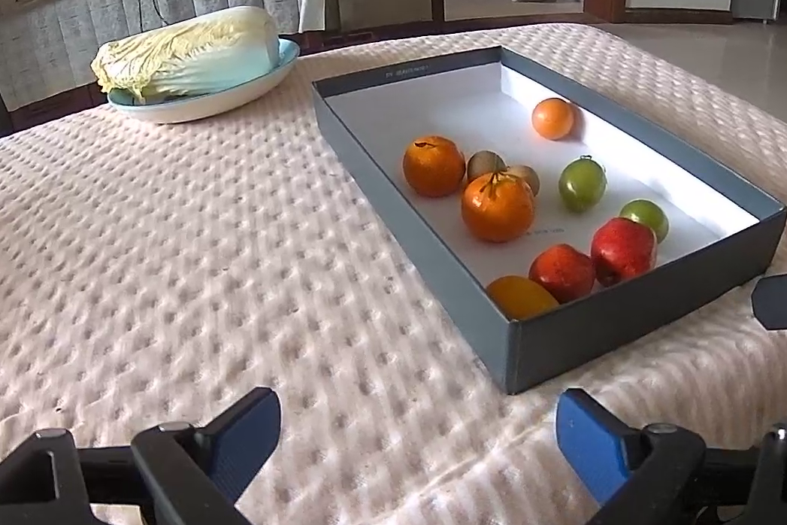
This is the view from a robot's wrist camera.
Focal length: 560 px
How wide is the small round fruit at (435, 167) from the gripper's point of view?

Approximately 37 mm.

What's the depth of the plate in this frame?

Estimated at 454 mm.

